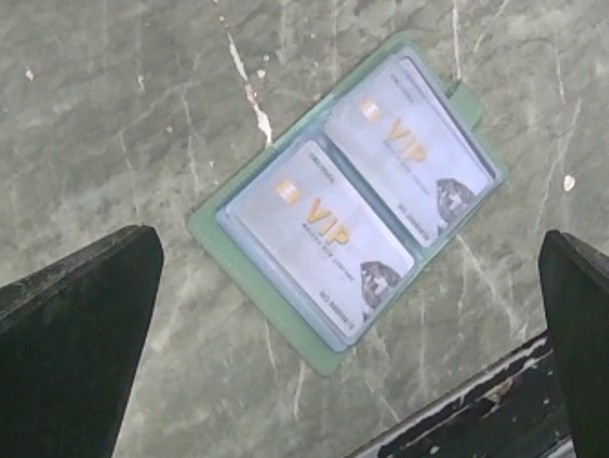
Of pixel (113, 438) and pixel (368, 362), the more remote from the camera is pixel (368, 362).
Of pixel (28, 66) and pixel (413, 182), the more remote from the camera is pixel (413, 182).
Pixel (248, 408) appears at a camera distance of 35.1 centimeters.
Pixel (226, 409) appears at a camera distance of 34.7 centimeters.
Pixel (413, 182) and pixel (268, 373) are 12.0 centimeters apart.
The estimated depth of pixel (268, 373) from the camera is 35.4 centimeters.
